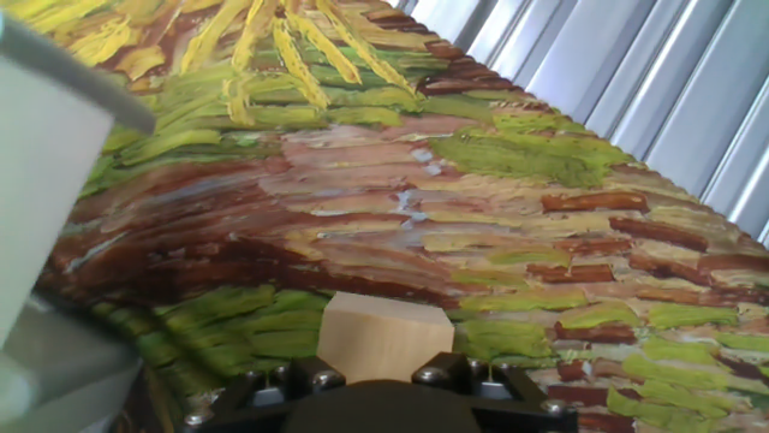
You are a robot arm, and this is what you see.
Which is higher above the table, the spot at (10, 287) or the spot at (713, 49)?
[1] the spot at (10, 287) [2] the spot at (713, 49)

[1]

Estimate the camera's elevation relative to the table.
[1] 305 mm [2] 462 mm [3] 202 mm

[1]

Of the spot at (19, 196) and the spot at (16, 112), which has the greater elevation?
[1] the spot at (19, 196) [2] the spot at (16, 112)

[2]

